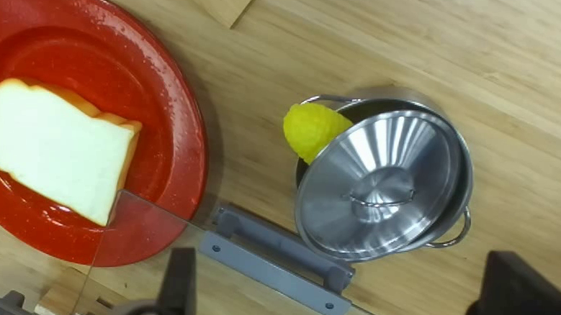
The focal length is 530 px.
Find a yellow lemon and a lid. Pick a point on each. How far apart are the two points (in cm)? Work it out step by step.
Yellow lemon: at (313, 124), depth: about 33.0 cm
Lid: at (380, 179), depth: about 35.0 cm
Offset in the image plane: about 5.8 cm
Depth offset = 35.0 - 33.0 = 2.0 cm
Straight-line distance = sqrt(offset in the image plane^2 + depth offset^2) = sqrt(5.8^2 + 2.0^2) = 6.1 cm
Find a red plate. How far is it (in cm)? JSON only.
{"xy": [41, 32], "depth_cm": 43.9}
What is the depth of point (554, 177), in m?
0.41
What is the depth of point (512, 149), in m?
0.40
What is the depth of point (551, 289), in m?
0.13
